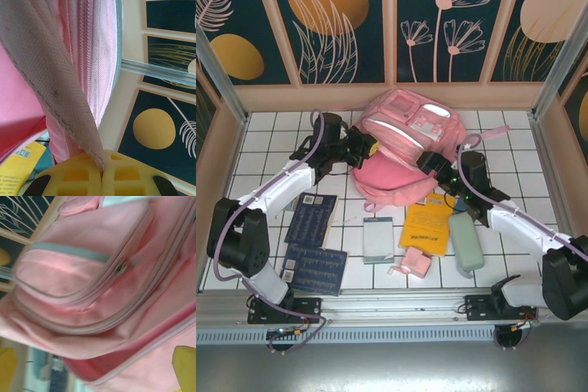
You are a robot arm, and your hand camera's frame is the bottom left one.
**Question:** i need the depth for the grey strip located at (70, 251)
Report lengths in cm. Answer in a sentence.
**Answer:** The distance from the camera to the grey strip located at (70, 251) is 17.1 centimetres.

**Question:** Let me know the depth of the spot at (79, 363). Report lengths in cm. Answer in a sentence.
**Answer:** The camera sees the spot at (79, 363) at a depth of 24.0 centimetres.

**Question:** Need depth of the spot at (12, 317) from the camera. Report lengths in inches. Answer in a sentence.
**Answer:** Looking through the camera, the spot at (12, 317) is about 6.9 inches away.

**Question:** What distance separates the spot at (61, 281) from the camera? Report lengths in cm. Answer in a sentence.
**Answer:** The spot at (61, 281) appears at a camera distance of 16.4 centimetres.

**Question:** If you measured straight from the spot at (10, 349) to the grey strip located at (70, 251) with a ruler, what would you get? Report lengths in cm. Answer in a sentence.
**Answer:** As the crow flies, the spot at (10, 349) to the grey strip located at (70, 251) is 11.6 centimetres.

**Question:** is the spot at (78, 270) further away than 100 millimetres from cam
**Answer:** Yes.

